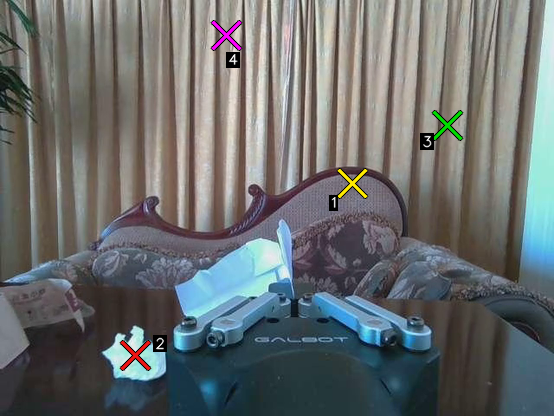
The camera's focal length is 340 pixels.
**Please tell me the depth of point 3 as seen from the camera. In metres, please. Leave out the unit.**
2.32

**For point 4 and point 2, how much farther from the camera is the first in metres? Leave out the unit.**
1.89

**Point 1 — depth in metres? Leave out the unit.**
1.77

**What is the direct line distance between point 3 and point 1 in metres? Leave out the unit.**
1.05

